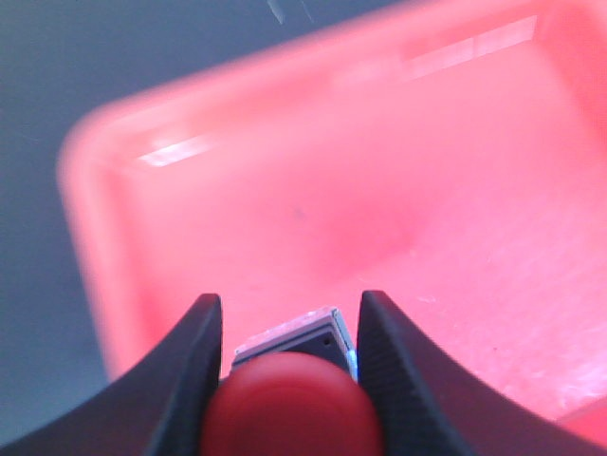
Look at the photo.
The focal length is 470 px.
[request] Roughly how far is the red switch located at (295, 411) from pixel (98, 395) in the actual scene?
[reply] around 3.3 centimeters
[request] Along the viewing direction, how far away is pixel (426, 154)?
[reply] around 28.1 centimeters
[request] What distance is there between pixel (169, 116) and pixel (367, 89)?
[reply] around 12.1 centimeters
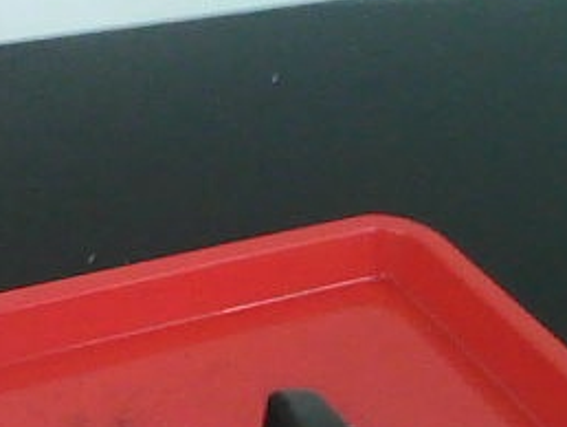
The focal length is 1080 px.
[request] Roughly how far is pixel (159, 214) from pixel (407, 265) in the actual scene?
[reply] around 15.9 centimeters
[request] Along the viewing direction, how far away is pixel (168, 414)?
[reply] around 54.3 centimeters
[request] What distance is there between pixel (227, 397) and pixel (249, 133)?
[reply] around 28.1 centimeters
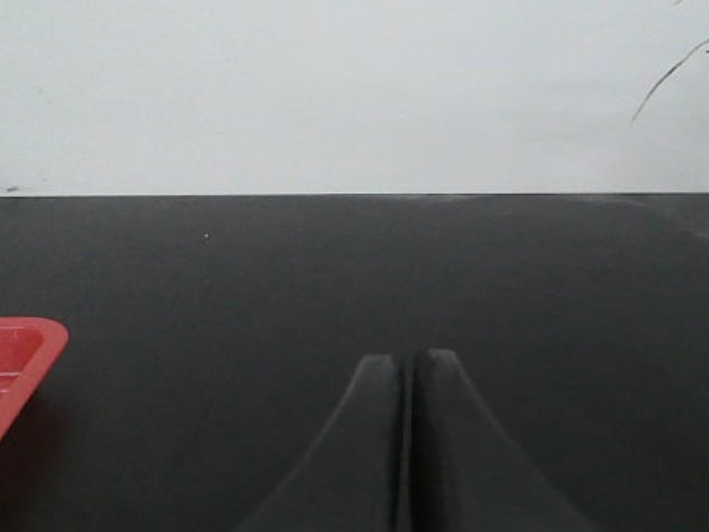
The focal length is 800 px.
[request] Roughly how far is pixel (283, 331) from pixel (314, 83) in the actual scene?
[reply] around 35.0 centimeters
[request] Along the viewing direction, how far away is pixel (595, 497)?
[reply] around 41.7 centimeters
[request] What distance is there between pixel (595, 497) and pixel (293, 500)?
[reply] around 37.3 centimeters
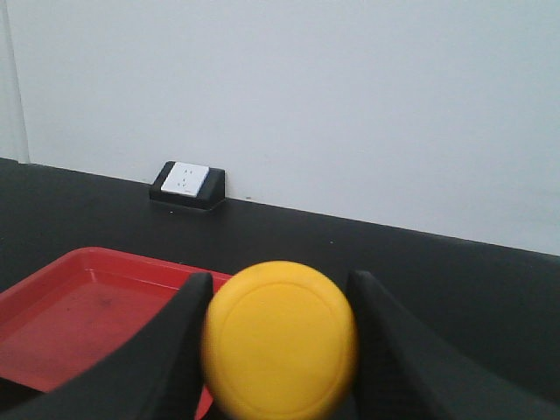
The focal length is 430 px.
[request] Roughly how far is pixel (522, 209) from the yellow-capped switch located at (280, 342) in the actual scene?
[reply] around 87.0 centimeters
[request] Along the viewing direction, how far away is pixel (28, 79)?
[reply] around 108.6 centimeters
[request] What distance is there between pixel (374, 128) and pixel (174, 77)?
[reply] around 45.0 centimeters
